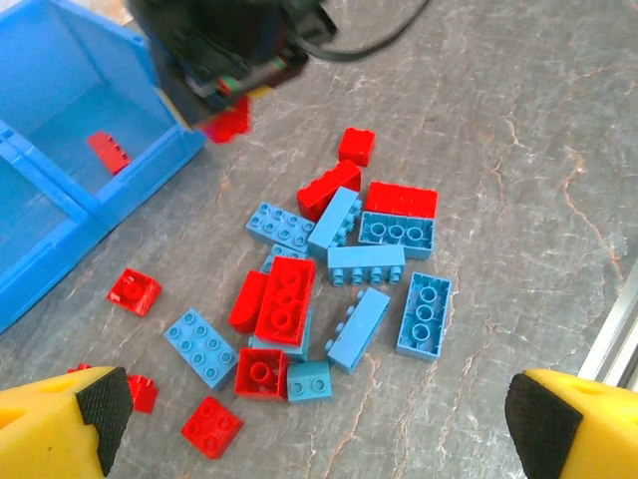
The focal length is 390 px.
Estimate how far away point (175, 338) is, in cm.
31.9
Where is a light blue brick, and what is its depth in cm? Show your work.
Position in the image: (204, 349)
Edge pixels: (177, 321), (230, 377)
Span in the image = √((230 - 177)² + (377 - 321)²) = 77 px
Actual span ≈ 6.5 cm
Depth = focal length · actual span / span in the image = 390 · 6.5 / 77 = 32.9 cm
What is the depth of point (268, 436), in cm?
29.6
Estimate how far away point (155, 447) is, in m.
0.30
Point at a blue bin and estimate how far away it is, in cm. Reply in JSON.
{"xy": [78, 79], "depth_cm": 49.1}
